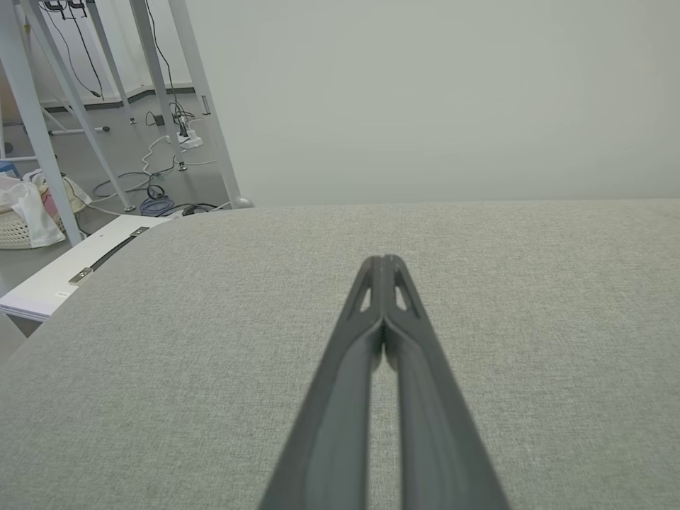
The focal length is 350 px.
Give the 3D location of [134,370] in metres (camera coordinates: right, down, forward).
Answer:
(-0.161, 0.091, 0.284)

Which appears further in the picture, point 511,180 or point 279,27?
point 511,180

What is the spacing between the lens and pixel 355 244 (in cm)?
38.0

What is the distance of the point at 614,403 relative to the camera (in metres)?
0.209

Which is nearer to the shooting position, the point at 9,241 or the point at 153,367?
the point at 153,367

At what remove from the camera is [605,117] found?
54.0cm

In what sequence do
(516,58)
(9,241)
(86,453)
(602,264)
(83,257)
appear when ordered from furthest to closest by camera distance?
(9,241), (83,257), (516,58), (602,264), (86,453)

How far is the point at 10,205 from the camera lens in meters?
1.094

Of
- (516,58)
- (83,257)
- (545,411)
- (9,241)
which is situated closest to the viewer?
(545,411)

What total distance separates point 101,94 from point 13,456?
283.4cm

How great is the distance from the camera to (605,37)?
470mm

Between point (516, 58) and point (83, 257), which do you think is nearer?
point (516, 58)

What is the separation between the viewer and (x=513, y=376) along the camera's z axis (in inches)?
9.22

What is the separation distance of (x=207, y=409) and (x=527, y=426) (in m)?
0.213

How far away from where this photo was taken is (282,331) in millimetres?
293

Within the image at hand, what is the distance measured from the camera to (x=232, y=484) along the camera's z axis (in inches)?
8.30

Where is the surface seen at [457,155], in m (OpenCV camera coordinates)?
(0.221, -0.188, 0.627)

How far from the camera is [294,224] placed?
1.432 feet

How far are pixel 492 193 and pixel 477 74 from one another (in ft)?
0.756

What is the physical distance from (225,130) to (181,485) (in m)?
0.612

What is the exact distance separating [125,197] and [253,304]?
1256mm

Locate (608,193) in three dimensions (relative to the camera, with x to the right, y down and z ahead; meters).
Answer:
(0.520, -0.120, 0.616)

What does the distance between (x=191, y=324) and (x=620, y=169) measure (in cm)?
74.3
